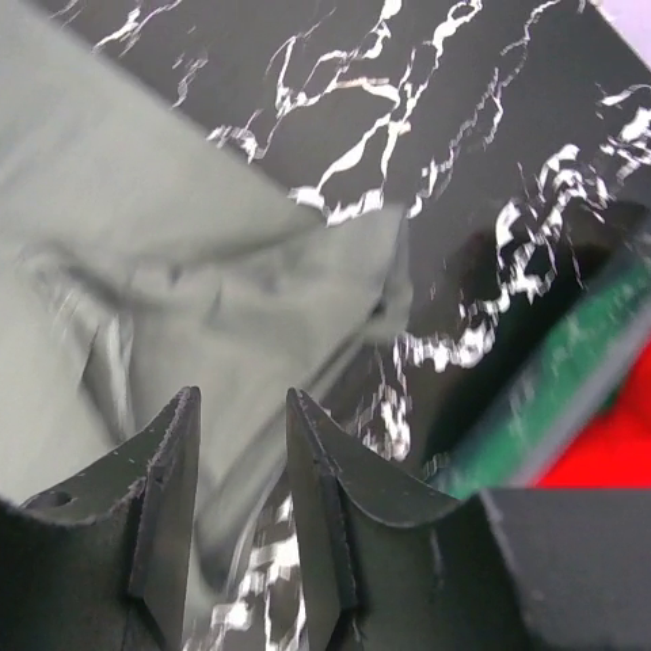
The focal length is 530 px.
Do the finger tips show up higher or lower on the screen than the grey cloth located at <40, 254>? Lower
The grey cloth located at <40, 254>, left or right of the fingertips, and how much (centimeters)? 10.4 cm left
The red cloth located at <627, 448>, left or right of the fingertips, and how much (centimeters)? 18.8 cm right
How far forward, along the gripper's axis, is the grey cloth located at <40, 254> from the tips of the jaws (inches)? Approximately 4.8 in
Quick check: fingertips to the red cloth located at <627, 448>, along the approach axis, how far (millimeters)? Approximately 41 mm
